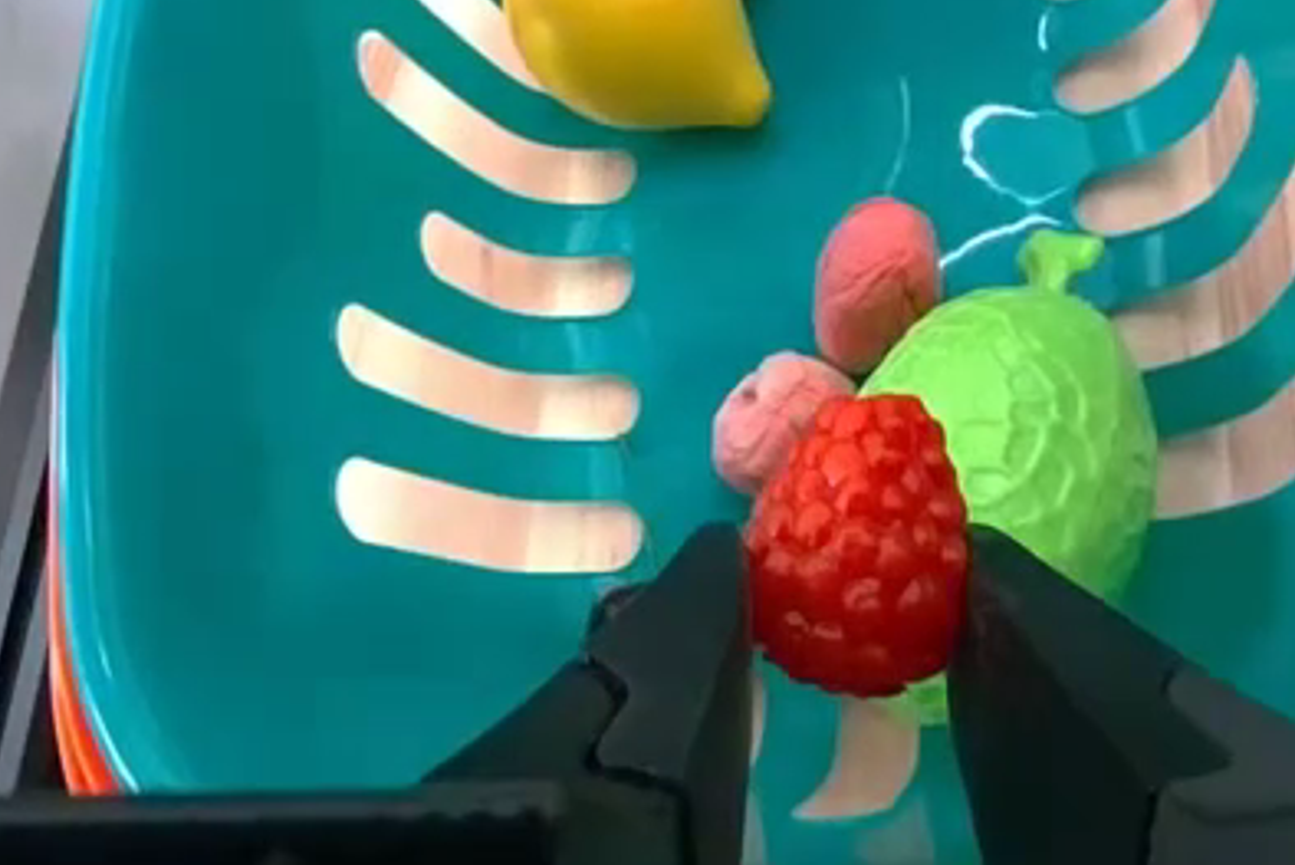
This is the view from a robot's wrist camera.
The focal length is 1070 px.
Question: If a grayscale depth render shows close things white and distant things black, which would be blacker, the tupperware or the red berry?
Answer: the tupperware

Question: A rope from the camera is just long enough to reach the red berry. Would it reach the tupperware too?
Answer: no

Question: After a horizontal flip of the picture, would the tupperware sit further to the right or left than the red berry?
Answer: right

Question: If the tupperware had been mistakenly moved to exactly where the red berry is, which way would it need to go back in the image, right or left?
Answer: left

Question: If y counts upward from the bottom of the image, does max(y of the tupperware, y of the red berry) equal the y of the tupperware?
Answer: yes

